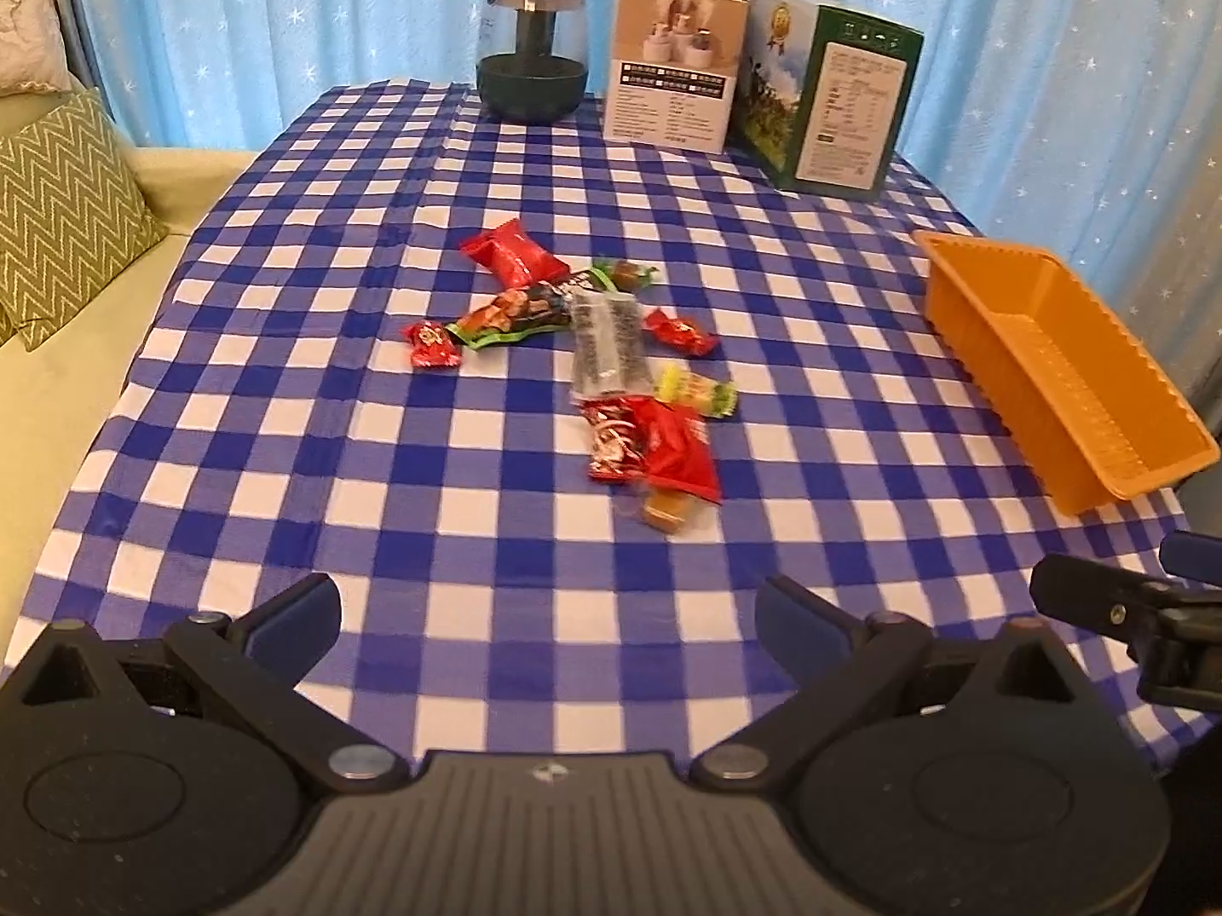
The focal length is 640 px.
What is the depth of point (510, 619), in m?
0.27
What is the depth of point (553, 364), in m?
0.39
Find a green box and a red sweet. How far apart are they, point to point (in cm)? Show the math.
Green box: pixel (823, 79), depth ≈ 49.7 cm
Red sweet: pixel (506, 249), depth ≈ 42.6 cm
Offset across the image ≈ 35.4 cm
Depth offset = 49.7 - 42.6 = 7.1 cm
Straight-line distance = √(offset across the image² + depth offset²) = √(35.4² + 7.1²) = 36.1 cm
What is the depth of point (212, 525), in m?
0.29
